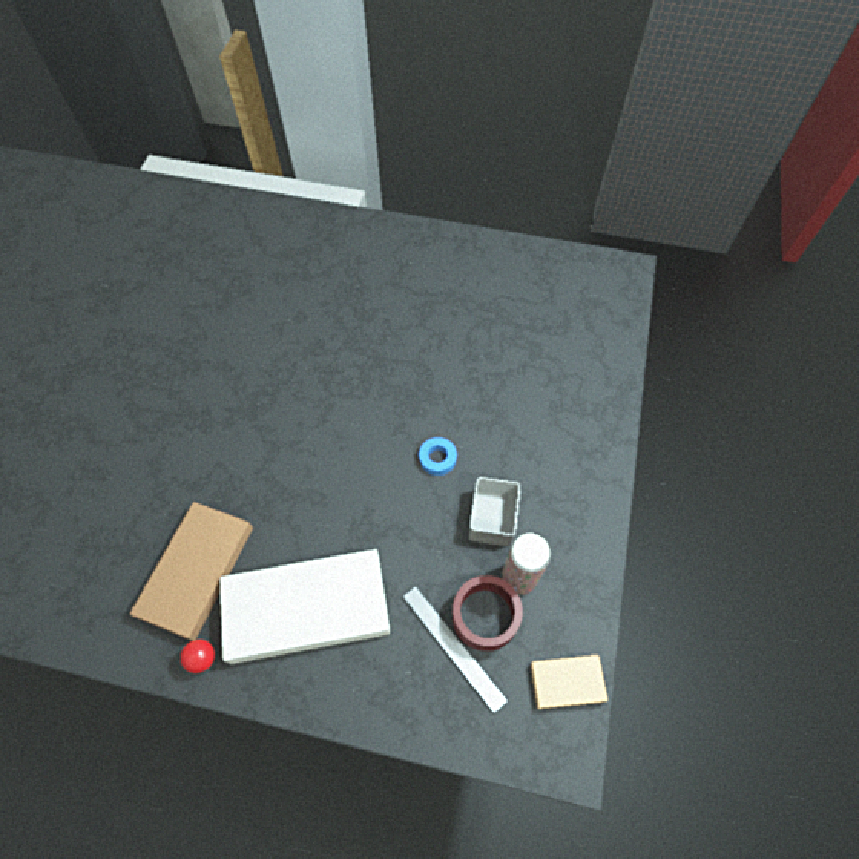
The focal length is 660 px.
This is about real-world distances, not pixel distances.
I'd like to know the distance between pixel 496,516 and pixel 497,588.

Approx. 123 millimeters.

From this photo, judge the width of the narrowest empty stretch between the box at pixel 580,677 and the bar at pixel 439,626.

Approx. 41 millimeters.

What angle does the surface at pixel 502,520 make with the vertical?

Approx. 90 deg.

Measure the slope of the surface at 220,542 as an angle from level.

Approx. 0 deg.

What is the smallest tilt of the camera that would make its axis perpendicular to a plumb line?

Approx. 63 deg.

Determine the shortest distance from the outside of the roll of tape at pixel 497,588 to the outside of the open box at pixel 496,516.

Approx. 62 millimeters.

